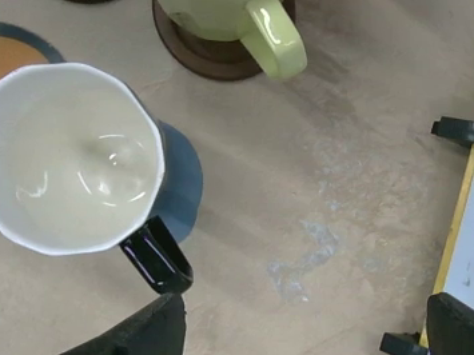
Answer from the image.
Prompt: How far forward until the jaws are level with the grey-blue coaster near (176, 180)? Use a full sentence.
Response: Measured along the approach axis, the fingertips are short of the grey-blue coaster near (176, 180) by 6.6 inches.

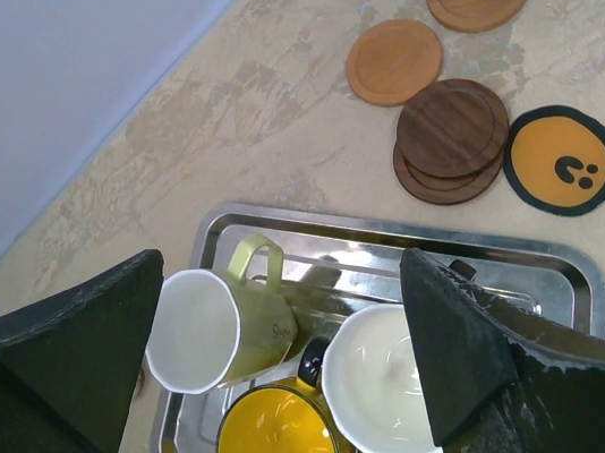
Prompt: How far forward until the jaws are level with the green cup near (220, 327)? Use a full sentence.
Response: Measured along the approach axis, the fingertips are short of the green cup near (220, 327) by 2.3 inches.

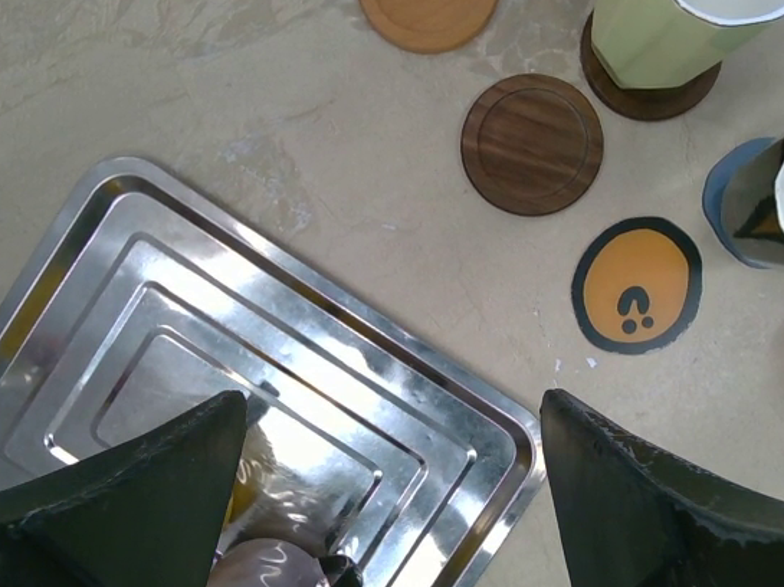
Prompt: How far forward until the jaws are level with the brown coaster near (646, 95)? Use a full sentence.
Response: Measured along the approach axis, the fingertips are short of the brown coaster near (646, 95) by 10.0 inches.

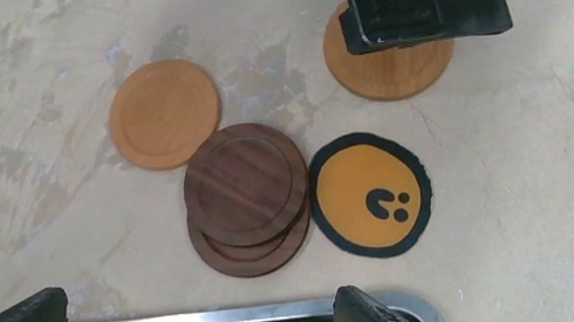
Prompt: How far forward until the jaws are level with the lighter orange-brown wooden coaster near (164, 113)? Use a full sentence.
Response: Measured along the approach axis, the fingertips are short of the lighter orange-brown wooden coaster near (164, 113) by 9.6 inches.

